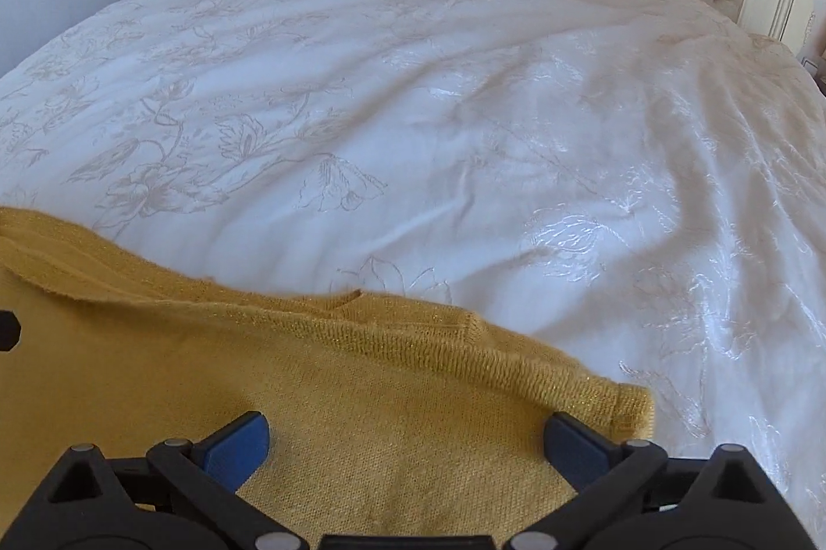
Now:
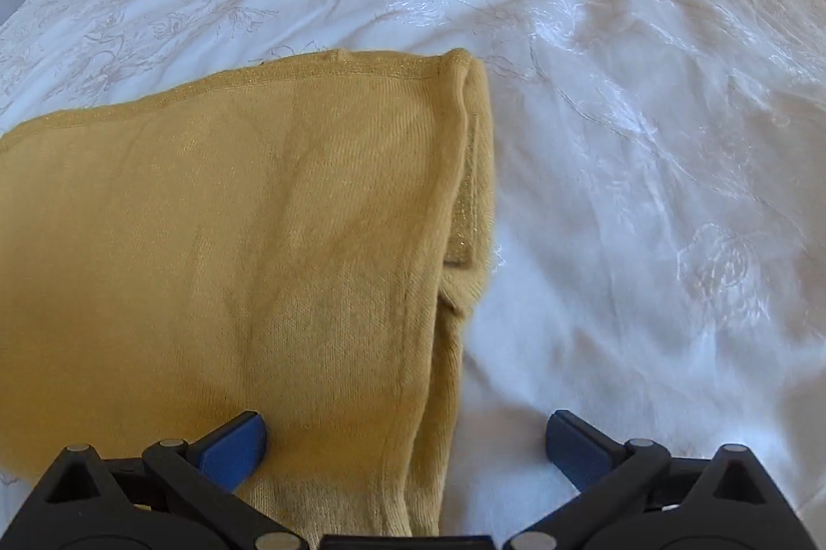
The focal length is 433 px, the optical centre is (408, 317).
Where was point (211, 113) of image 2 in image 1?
[279, 374]
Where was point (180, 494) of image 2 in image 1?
on the gripper
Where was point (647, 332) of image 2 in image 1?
out of view
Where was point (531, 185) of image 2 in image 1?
out of view
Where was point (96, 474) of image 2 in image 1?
on the gripper
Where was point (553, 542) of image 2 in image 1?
on the gripper
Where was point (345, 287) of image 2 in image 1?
out of view
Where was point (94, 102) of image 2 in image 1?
[124, 230]
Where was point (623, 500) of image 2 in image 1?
on the gripper
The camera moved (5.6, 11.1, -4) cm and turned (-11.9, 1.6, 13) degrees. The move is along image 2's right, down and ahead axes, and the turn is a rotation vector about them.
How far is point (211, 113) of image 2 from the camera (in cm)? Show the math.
Same point in image 1: (279, 374)
Lens distortion: too large to triangulate
Depth: about 19.8 cm
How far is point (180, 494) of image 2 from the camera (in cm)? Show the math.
Same point in image 1: it moves with the camera, so can't triangulate
Depth: about 6.6 cm
